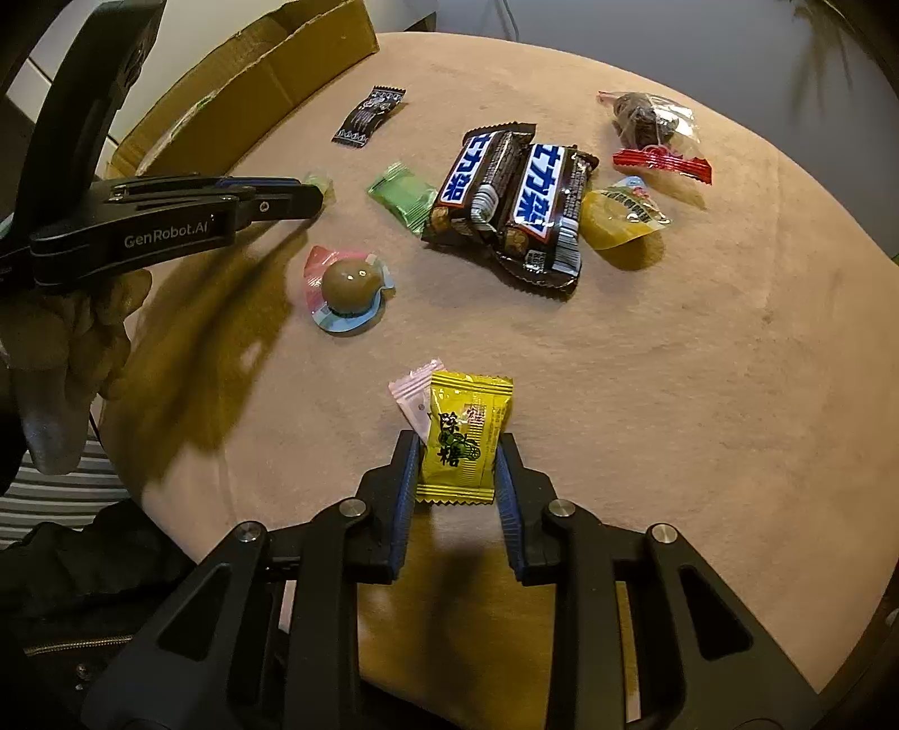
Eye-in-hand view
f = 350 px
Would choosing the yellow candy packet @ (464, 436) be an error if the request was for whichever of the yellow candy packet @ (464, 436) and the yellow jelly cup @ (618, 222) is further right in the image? yes
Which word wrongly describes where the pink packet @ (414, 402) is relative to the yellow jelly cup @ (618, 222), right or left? right
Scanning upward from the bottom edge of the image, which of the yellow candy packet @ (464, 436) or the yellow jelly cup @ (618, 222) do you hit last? the yellow jelly cup
